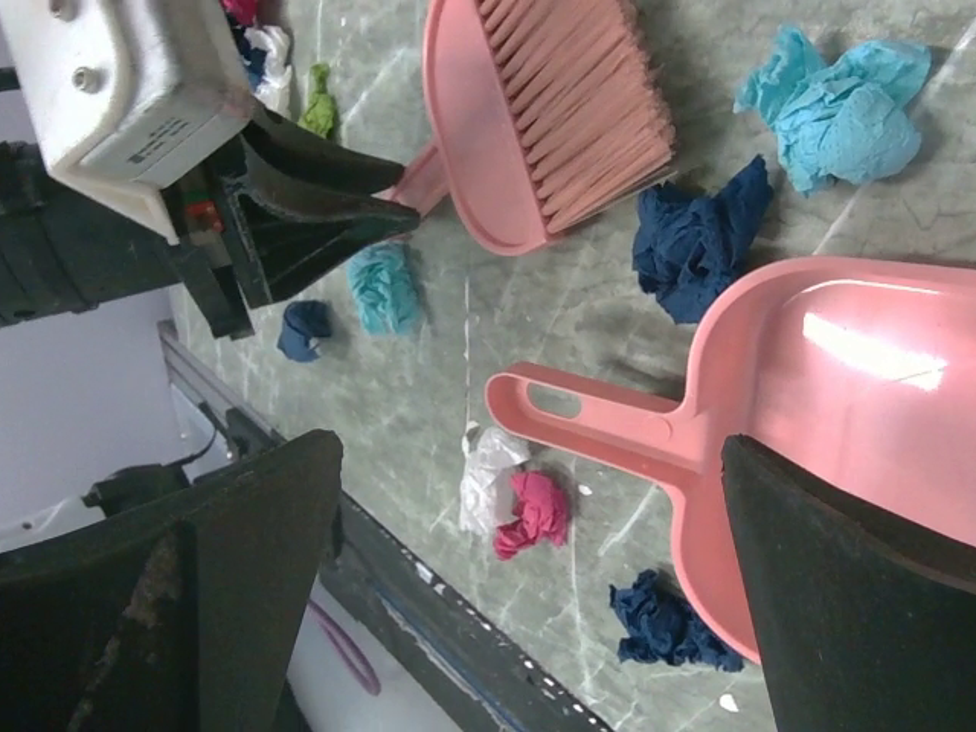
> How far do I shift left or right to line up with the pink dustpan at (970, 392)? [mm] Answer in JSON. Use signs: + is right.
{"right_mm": 118}
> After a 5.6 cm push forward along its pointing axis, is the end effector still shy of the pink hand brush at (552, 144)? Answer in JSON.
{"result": true}
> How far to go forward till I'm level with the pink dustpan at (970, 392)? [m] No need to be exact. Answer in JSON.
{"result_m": 0.03}
